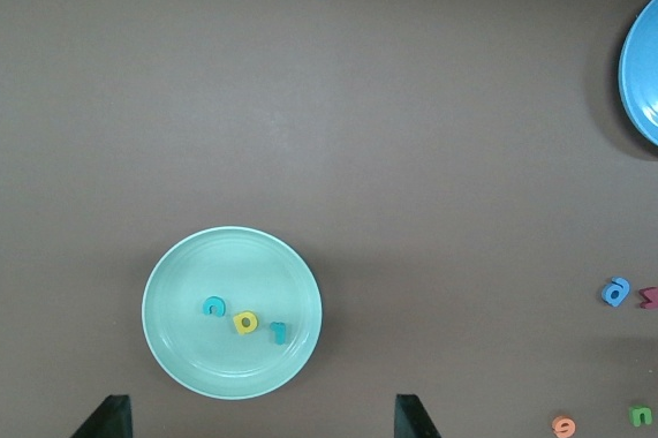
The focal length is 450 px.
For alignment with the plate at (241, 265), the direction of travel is left.
